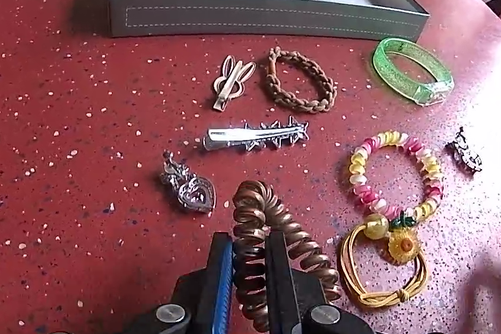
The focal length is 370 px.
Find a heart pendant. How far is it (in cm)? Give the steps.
Location: (190, 189)
Endpoints: (162, 170), (214, 208)
Apparent span = sqrt((214 - 162)**2 + (208 - 170)**2) = 64 px
Physical span ~ 3.2 cm
Depth = focal length * physical span / apparent span = 370 * 3.2 / 64 = 18.5 cm
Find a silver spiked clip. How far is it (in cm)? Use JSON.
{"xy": [255, 136], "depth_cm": 19.9}
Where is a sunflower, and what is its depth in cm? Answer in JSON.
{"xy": [383, 272], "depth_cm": 16.7}
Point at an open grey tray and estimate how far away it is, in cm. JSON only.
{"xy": [264, 20], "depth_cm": 26.6}
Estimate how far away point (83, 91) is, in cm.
20.5
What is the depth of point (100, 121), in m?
0.194
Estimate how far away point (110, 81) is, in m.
0.214
